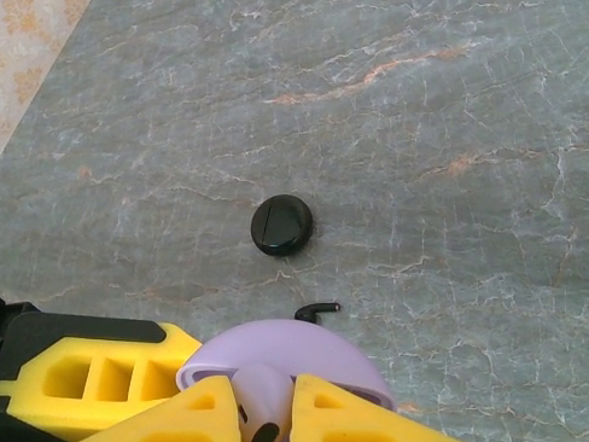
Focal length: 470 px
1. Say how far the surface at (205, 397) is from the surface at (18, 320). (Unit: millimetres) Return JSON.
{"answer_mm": 66}
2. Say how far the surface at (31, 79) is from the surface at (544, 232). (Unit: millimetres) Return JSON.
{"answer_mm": 691}
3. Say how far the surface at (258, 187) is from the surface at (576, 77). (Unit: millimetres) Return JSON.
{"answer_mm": 243}
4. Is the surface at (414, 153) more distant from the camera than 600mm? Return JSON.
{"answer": false}
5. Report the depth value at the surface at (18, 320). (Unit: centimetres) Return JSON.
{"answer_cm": 11.6}
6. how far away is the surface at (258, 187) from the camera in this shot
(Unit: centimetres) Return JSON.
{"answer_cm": 40.0}
